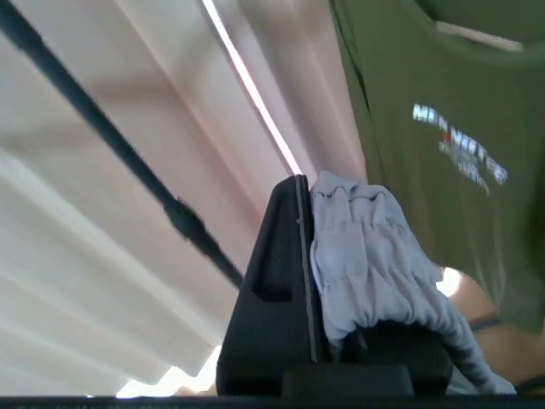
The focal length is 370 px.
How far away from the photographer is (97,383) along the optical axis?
1.141 metres

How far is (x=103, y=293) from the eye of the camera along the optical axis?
33.47 inches

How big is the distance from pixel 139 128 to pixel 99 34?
0.140 m

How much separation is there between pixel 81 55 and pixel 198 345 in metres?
0.875

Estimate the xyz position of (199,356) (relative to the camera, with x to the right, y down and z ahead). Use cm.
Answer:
(-22.7, 47.2, 114.3)

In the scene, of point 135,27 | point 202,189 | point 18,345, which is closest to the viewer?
point 135,27

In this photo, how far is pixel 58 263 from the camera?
2.468ft

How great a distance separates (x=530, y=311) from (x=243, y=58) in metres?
0.539

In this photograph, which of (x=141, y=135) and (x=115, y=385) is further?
(x=115, y=385)

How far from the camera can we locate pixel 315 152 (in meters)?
0.670

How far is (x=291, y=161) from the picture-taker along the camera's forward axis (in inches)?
26.85

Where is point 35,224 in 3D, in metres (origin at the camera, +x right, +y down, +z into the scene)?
(-0.427, 0.036, 0.670)

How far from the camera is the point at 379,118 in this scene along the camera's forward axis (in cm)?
50.7

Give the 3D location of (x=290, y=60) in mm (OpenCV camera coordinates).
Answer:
(26, -213, 542)

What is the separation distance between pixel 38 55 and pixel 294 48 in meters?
0.348

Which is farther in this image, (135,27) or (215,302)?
(215,302)

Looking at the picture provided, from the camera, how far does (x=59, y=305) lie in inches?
33.40

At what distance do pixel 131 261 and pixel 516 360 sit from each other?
0.936 metres

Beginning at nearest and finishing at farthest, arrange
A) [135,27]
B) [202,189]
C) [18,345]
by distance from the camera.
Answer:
[135,27] → [202,189] → [18,345]

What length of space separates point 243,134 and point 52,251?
1.465ft

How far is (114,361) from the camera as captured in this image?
3.512 feet

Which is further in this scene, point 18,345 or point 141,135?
point 18,345

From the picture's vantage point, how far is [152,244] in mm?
763
